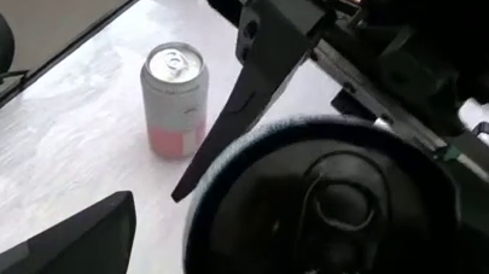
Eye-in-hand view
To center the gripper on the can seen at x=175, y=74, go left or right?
Easy: left.
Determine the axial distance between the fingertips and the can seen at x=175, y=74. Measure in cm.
Looks like 26.8 cm.
